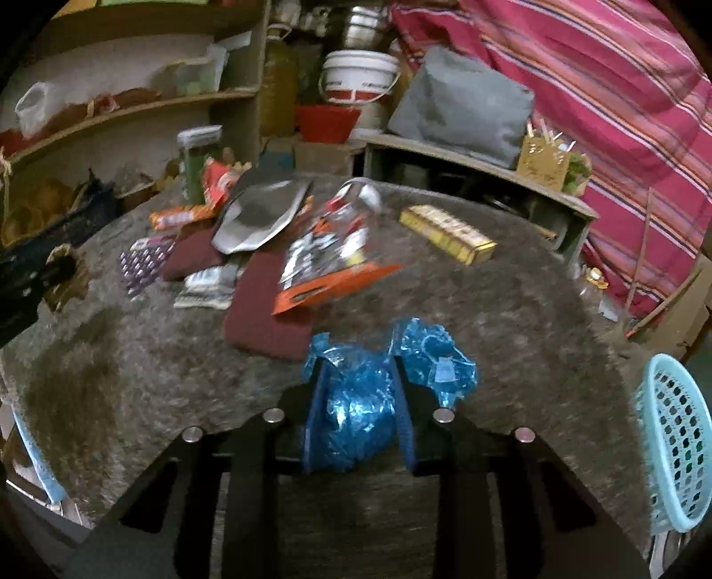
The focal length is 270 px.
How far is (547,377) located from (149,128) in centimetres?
109.2

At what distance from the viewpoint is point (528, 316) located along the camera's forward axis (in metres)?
0.224

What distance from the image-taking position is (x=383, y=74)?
2.575 feet

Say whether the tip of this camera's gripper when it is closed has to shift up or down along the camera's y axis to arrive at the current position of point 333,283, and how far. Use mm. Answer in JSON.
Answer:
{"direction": "up", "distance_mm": 42}

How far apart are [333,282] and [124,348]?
173 mm

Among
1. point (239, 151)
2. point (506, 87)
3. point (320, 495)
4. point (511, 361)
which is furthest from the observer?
point (239, 151)

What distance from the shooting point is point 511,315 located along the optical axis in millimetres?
226

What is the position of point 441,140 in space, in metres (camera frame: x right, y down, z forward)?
(0.281, -0.505, 0.784)

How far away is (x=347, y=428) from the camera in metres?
0.096

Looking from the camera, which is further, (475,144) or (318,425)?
(475,144)

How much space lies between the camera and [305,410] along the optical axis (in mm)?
80

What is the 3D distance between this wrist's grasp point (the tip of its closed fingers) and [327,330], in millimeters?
70

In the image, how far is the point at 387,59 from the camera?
29.31 inches

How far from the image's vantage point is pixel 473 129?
0.685m

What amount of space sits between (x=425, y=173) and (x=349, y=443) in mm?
919

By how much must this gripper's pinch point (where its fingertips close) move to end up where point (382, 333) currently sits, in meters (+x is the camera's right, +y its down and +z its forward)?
(0.018, -0.007, 0.069)

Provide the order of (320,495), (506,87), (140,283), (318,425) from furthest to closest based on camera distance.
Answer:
(506,87), (140,283), (320,495), (318,425)

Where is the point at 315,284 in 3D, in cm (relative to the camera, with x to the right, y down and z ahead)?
(-2.6, -0.5, 17.0)

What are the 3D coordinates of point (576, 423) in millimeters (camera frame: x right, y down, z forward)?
(157, 94, 133)

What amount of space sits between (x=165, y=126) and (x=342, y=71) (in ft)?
2.187

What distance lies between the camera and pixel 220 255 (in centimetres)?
20.8

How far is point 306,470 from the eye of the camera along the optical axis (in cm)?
6.0

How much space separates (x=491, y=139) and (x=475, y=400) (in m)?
0.813

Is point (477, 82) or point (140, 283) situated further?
point (477, 82)

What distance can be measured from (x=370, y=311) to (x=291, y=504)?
0.495 ft

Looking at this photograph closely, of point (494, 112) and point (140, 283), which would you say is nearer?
point (140, 283)

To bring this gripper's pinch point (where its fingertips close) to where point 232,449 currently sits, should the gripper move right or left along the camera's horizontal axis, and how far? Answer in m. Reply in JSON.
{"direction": "left", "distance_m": 0.035}
